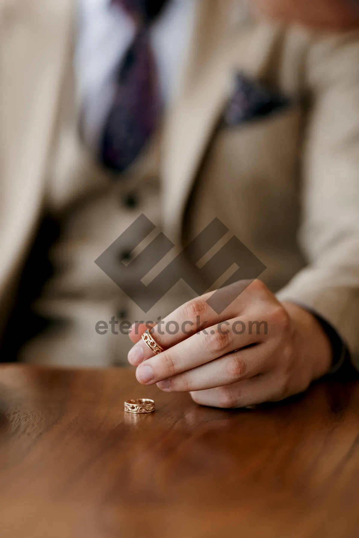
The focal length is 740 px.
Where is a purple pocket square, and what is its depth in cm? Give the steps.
Position in the image: (252, 101)
Edge pixels: (226, 107), (289, 97)
Size in pixels = sqrt((289 - 226)^2 + (107 - 97)^2) = 64 px
True size: about 9.5 cm
Depth = focal length * true size / size in pixels = 740 * 9.5 / 64 = 109.8 cm
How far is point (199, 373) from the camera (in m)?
0.682
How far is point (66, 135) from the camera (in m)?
1.123
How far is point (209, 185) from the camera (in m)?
1.079
